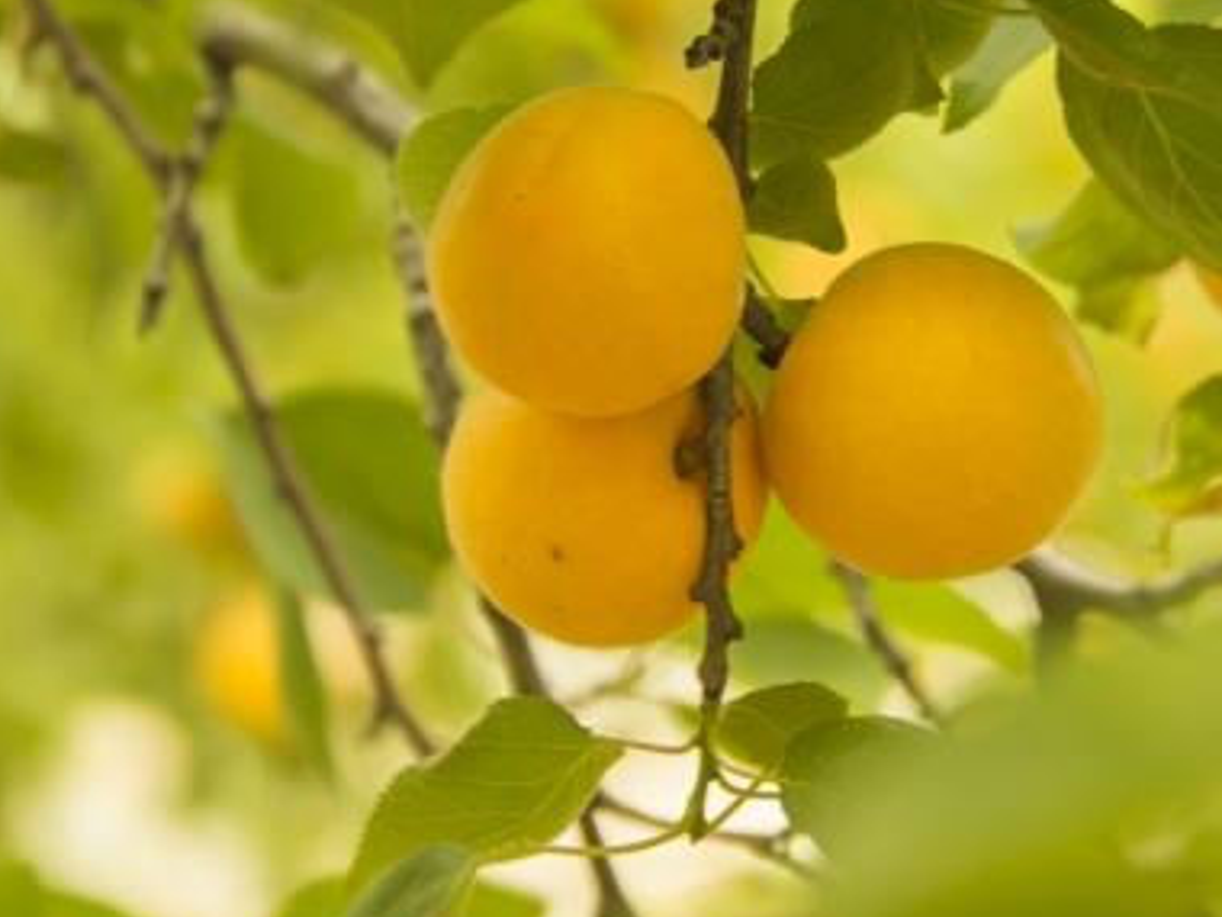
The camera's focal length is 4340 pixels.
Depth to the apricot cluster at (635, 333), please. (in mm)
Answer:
~582 mm
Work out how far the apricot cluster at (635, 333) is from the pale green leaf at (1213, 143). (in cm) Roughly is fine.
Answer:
~9 cm
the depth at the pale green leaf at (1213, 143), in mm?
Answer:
~615 mm
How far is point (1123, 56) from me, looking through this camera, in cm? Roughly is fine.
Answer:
~62 cm
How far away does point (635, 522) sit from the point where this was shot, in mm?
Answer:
~614 mm
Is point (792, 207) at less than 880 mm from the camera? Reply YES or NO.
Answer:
YES
